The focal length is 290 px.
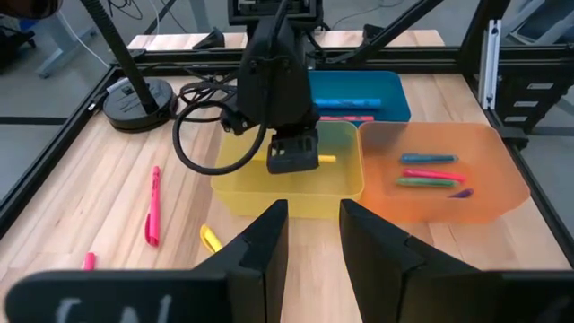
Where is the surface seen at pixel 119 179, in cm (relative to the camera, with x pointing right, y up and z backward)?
(-26.3, -2.4, -44.7)

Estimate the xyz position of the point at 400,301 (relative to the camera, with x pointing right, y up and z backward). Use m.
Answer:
(0.024, -0.029, -0.061)

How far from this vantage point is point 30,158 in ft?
5.500

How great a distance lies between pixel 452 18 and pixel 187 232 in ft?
9.841

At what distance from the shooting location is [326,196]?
0.339 meters

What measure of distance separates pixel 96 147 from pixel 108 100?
0.100 metres

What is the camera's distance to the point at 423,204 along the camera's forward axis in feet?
1.145

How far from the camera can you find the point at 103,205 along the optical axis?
41.8cm

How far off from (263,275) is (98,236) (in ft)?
1.386

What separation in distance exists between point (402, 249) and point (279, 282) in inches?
1.34

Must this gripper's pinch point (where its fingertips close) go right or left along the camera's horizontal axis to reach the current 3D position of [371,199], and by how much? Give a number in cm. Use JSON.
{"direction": "right", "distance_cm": 9.0}

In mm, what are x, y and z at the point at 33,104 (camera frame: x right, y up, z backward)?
(-1799, 420, -2021)

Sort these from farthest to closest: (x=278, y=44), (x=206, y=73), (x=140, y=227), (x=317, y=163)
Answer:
(x=206, y=73)
(x=140, y=227)
(x=317, y=163)
(x=278, y=44)

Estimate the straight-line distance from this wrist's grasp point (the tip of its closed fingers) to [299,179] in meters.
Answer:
0.322

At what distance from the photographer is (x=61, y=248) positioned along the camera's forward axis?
0.378 m

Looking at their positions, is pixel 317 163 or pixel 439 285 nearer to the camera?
pixel 439 285

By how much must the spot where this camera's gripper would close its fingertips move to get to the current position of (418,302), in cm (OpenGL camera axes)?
(1.4, -0.7, 5.5)

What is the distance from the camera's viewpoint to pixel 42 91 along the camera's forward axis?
2.131m

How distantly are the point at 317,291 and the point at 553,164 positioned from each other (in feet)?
5.750

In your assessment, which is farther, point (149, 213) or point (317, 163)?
point (149, 213)

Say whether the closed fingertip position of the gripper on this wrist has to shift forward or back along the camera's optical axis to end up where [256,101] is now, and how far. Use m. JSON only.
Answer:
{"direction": "forward", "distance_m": 0.143}

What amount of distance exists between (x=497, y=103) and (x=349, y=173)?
17.33 inches

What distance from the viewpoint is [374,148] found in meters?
0.439

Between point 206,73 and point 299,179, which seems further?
point 206,73

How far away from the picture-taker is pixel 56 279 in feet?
0.115

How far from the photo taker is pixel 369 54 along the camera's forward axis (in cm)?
57.5

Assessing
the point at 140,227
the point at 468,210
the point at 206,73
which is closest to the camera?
the point at 468,210
